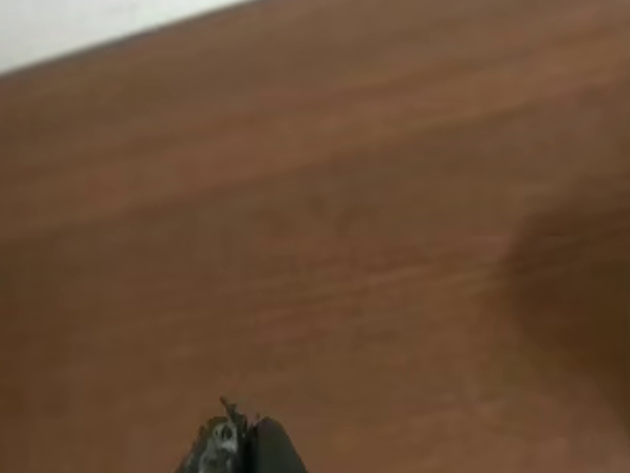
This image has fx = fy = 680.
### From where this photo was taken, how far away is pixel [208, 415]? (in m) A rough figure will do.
0.33

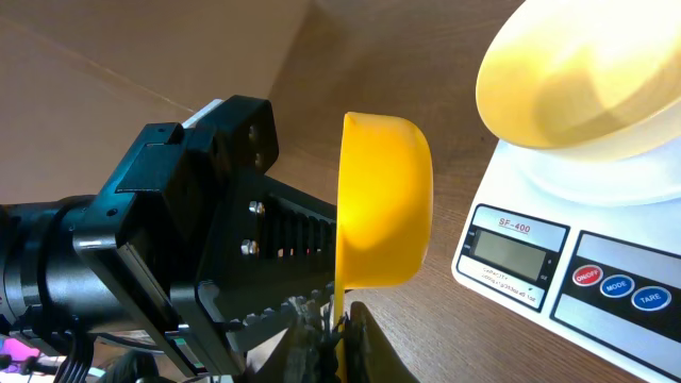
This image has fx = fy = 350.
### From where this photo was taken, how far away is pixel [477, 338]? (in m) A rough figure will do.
0.25

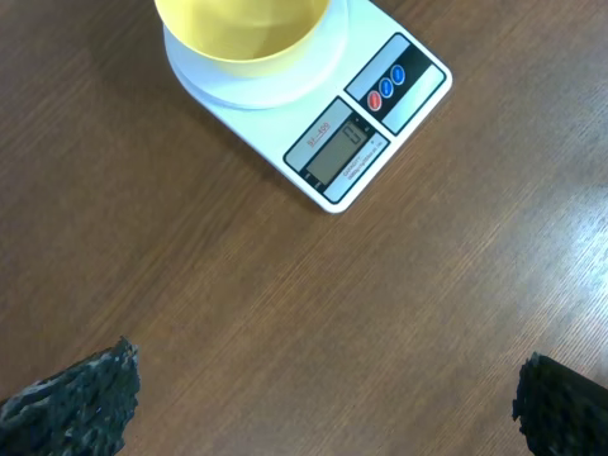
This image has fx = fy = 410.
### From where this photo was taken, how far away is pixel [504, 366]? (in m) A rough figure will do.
0.31

